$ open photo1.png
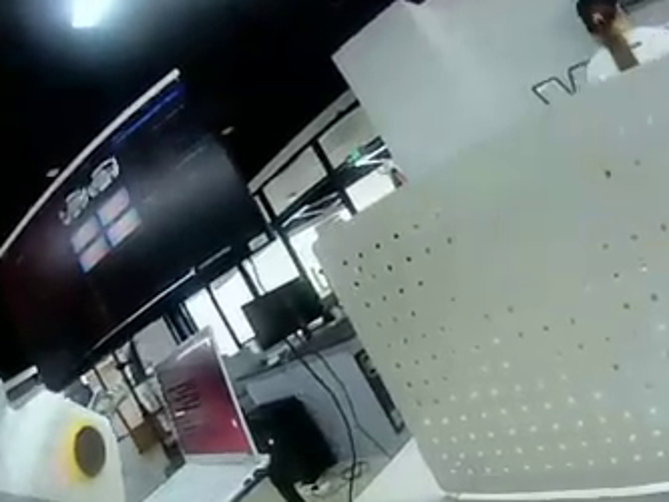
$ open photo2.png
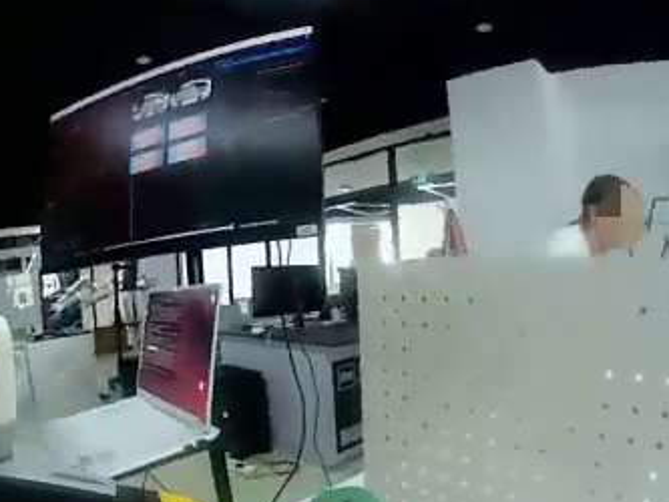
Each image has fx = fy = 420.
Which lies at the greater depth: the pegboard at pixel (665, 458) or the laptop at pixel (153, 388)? The laptop
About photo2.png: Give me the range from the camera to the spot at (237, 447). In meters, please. About 2.43m
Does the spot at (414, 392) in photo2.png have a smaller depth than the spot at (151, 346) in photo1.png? Yes
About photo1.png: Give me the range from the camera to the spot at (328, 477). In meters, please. About 2.40m
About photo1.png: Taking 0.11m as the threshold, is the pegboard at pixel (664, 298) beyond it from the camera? Yes
